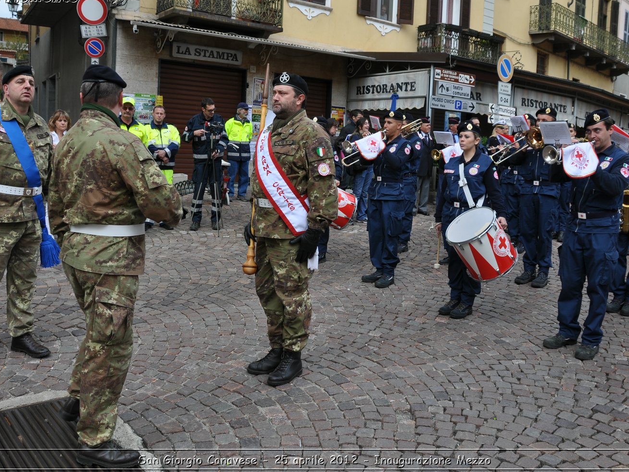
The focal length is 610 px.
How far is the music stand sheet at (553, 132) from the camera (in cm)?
525.8
